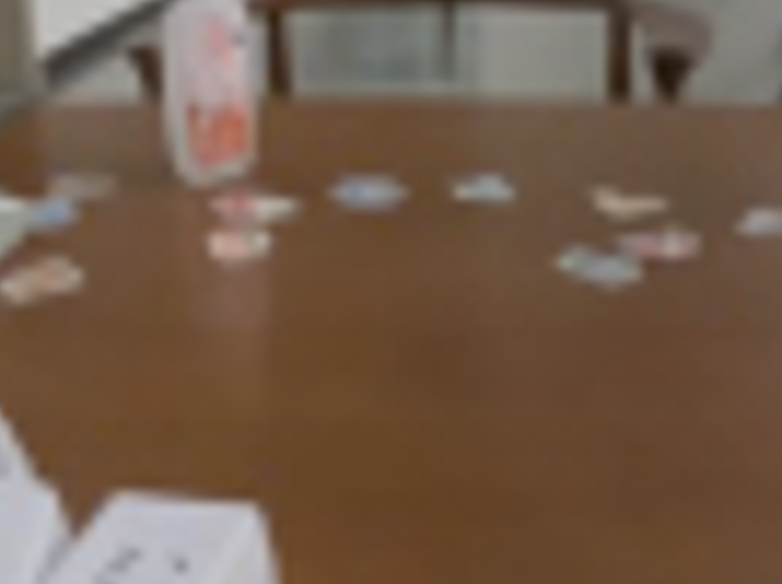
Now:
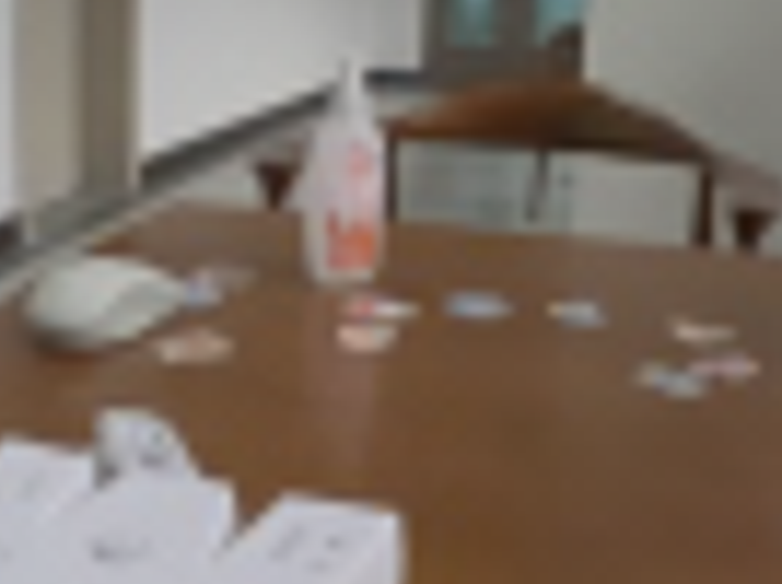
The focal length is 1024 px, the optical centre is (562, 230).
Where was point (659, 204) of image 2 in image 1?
[572, 53]
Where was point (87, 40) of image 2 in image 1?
out of view
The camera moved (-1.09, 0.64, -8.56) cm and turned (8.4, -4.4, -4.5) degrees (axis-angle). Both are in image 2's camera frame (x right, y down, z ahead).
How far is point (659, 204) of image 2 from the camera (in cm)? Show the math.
Same point in image 1: (572, 53)
Lens distortion: small
Without the rotation = (572, 53) rotated by (-8.4, 4.4, 4.5) degrees = (658, 209)
Parallax in y = 209 − 204 = 5 px, too small to triangulate
Depth ≈ 183.7 cm
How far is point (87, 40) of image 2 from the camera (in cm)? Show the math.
Same point in image 1: out of view, so can't triangulate
Depth ≈ 360.0 cm
